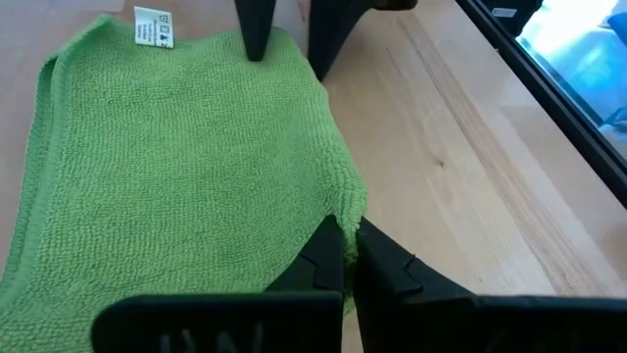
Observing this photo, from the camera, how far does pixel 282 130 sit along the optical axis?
176 mm

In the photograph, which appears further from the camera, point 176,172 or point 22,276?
point 176,172

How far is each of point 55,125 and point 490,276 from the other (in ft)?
0.774

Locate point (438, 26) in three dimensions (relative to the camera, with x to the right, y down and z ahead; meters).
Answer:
(0.122, -0.152, 0.313)

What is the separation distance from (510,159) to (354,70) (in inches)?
5.13

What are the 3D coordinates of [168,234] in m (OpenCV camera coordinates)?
(-0.065, 0.024, 0.140)

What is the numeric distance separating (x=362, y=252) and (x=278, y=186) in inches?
3.22

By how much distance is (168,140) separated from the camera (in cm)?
16.7

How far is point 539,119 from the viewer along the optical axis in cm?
25.2

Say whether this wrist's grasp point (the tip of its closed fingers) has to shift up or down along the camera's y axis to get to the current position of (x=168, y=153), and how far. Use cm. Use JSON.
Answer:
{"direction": "up", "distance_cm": 3.3}

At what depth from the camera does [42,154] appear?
0.153 m

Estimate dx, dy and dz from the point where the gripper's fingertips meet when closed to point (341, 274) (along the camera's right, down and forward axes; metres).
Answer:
(-0.005, 0.001, -0.042)

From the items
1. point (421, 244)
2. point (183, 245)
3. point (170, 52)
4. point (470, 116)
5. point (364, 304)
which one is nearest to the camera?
point (364, 304)

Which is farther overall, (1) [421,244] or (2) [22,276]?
(1) [421,244]

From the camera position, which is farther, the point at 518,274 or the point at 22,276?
the point at 518,274

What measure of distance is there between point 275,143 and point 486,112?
0.570 ft

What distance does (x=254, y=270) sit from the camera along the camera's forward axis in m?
0.136

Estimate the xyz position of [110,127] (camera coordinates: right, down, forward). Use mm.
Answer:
(-108, -27, 165)

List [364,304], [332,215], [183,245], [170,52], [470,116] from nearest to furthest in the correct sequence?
[364,304], [332,215], [183,245], [170,52], [470,116]

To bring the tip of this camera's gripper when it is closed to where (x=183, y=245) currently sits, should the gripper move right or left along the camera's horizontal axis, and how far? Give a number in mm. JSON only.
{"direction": "left", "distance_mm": 68}

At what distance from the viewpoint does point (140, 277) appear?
12.8cm

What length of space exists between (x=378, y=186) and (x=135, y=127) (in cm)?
13.7

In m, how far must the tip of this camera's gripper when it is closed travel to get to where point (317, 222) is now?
0.020

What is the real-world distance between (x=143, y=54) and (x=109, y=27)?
29 mm

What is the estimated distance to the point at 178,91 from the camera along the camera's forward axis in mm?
184

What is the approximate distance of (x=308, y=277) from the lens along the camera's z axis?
65 millimetres

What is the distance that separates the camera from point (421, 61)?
27.1 centimetres
